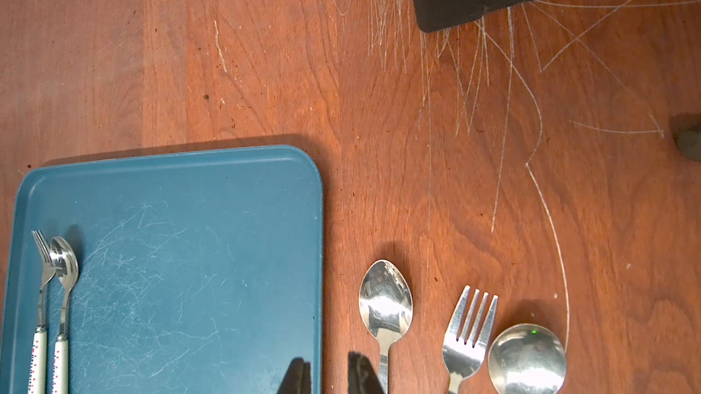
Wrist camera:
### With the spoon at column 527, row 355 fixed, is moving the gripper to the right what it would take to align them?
Yes.

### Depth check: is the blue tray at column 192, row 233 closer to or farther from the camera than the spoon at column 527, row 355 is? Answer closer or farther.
Farther.

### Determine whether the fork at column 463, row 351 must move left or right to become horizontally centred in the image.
Left.

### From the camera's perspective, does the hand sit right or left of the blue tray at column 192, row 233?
Right.

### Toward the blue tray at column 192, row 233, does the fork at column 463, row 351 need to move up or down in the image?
Up.

